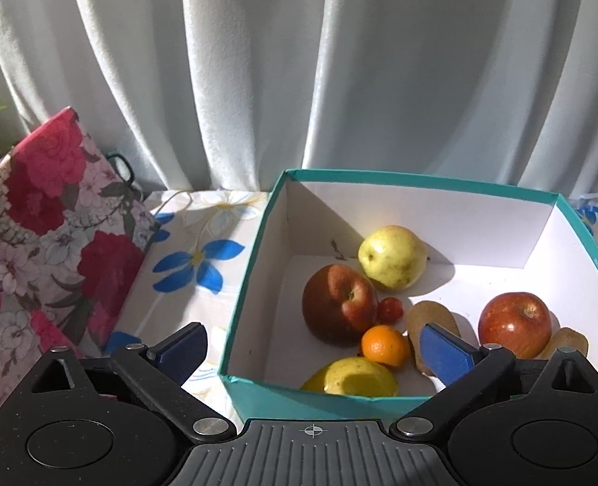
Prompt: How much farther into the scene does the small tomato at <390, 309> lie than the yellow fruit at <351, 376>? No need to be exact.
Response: 9 centimeters

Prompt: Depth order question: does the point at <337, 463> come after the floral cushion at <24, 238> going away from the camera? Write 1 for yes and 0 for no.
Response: 0

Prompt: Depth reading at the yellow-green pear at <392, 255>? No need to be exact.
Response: 30 centimeters

